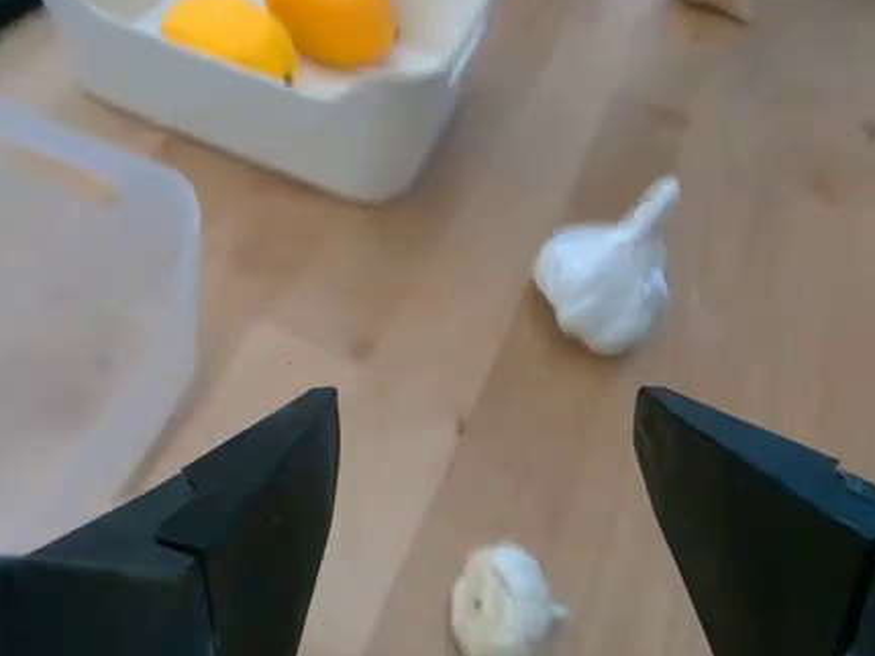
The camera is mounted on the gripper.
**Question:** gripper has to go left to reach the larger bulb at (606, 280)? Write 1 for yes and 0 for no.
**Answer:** 0

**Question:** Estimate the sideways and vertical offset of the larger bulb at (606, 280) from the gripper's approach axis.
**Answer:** 2.4 in to the right, then 0.9 in down

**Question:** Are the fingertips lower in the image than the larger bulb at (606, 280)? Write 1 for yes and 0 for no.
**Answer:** 1

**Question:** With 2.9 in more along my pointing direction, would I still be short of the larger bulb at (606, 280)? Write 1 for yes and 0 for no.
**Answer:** 1

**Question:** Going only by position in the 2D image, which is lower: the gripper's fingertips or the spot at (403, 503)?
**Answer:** the spot at (403, 503)

